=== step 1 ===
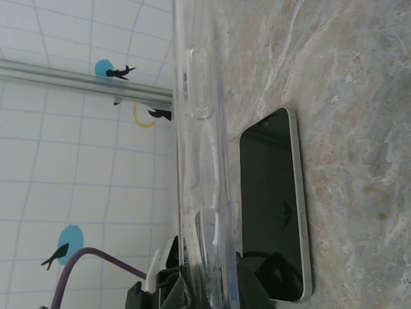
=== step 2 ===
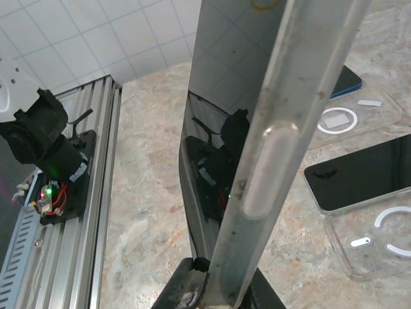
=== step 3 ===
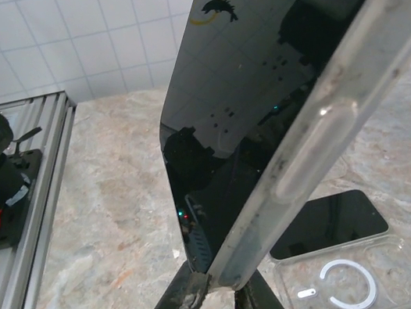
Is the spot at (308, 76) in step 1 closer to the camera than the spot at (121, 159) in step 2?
Yes.
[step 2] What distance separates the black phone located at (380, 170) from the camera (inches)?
Roughly 13.5 in.
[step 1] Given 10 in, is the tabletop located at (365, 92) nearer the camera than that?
Yes.
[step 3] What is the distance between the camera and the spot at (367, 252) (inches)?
Roughly 13.4 in.
